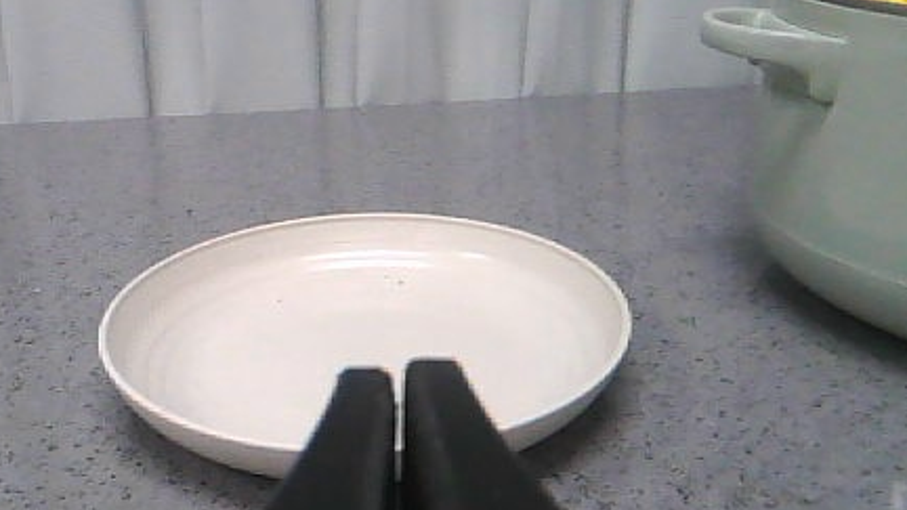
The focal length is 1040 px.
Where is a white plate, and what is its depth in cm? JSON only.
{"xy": [229, 343], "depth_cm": 41.3}
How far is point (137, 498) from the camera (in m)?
0.331
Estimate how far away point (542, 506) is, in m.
0.086
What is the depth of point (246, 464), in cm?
32.0
